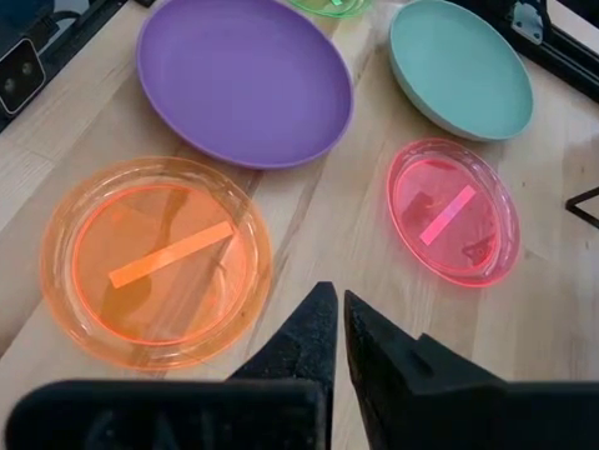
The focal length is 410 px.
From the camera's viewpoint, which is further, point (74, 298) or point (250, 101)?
point (250, 101)

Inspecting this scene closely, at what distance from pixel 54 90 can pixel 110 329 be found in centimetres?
19.3

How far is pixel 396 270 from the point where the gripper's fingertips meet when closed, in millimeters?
264

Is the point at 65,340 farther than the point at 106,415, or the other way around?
the point at 65,340

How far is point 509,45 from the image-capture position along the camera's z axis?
503mm

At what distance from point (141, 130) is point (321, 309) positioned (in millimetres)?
290

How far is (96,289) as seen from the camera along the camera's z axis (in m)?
0.272

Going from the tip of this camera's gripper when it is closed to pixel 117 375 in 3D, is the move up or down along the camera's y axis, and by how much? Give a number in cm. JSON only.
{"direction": "down", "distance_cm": 7.8}

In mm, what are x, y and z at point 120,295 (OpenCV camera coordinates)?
(-123, 48, 276)

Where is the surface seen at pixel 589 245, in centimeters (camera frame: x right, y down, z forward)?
(33.3, 2.4, 46.4)

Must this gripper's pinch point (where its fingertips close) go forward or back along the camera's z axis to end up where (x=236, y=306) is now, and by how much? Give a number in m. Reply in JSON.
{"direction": "forward", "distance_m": 0.191}

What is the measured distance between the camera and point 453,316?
0.364 m

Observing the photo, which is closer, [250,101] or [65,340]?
[65,340]

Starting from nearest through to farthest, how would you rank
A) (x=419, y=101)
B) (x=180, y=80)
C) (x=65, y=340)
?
(x=65, y=340), (x=180, y=80), (x=419, y=101)

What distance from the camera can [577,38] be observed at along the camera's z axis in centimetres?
61.4

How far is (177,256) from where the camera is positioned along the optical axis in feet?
0.983

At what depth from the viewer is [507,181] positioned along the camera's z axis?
457 mm

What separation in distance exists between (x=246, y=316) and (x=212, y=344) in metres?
0.031

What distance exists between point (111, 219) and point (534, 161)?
0.467 meters

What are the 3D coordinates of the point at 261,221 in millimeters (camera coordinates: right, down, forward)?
(-31, -3, 333)

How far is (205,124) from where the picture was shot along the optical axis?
0.346 m

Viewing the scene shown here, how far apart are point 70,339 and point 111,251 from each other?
6.3 cm

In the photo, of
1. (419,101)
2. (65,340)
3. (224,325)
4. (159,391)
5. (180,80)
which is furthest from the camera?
(419,101)

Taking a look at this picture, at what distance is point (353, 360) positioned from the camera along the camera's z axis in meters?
0.089

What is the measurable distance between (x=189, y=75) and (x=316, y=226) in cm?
17.5

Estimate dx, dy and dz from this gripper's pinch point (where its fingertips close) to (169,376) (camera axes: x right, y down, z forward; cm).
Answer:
(-9.6, 8.2, 15.8)

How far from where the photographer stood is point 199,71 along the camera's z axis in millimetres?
363
